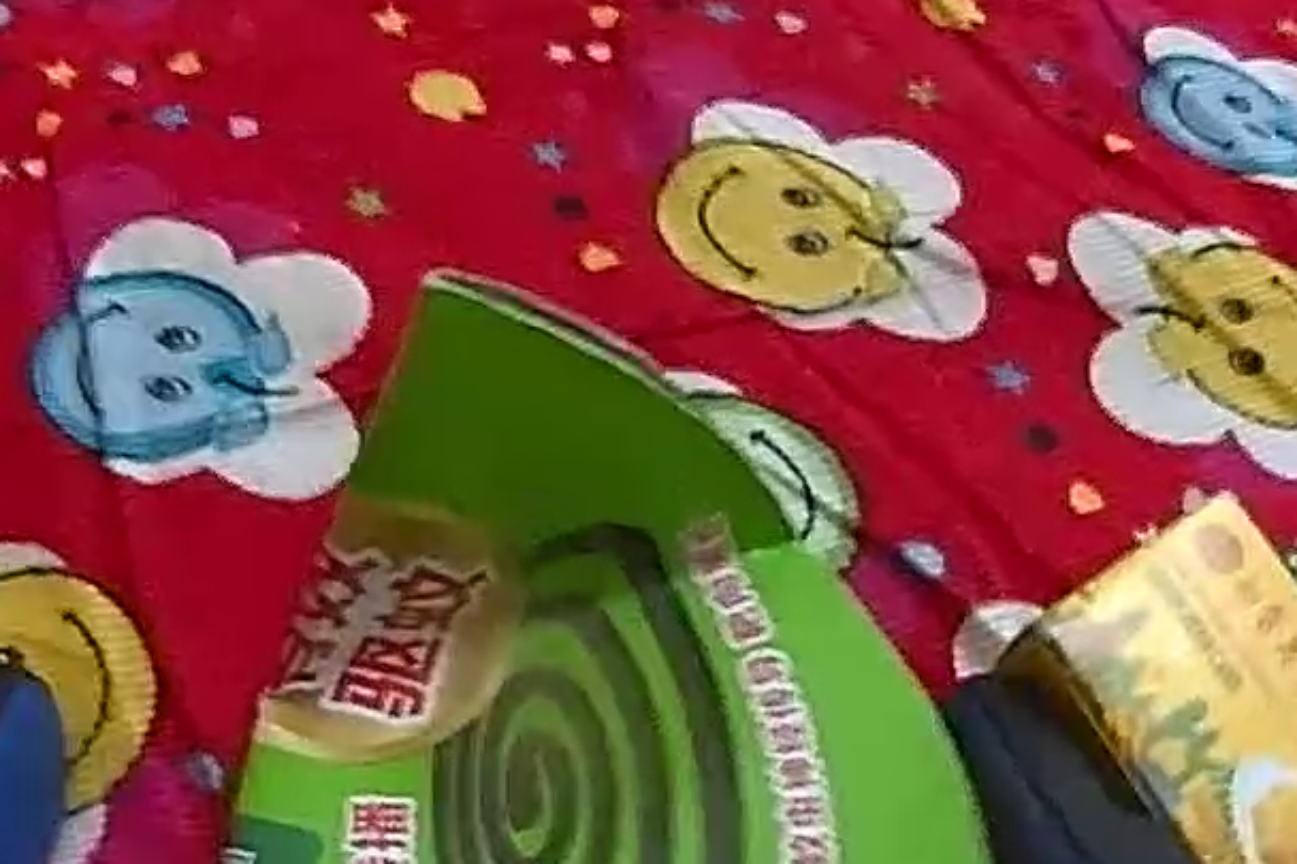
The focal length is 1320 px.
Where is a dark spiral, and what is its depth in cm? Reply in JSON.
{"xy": [585, 839], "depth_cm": 10.4}
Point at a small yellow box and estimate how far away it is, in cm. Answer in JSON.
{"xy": [1202, 664], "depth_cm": 10.1}
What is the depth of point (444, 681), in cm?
11.6
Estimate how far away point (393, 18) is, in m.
0.171
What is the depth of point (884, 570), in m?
0.127
